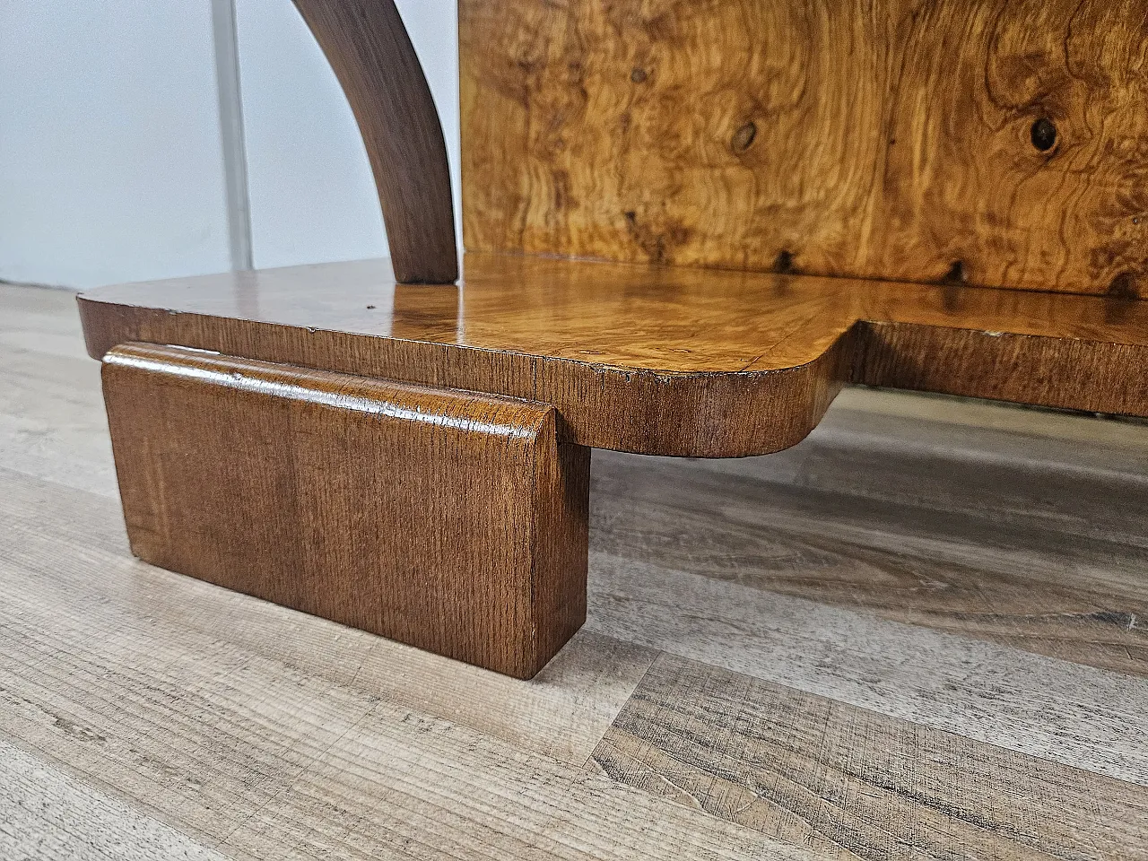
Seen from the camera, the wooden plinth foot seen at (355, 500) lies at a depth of 46.4 cm.
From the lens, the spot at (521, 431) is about 41.6 cm away.
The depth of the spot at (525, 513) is 42.5 cm.
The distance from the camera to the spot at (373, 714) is 43.1 cm.
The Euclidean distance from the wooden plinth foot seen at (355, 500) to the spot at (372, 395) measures 4.9 cm.
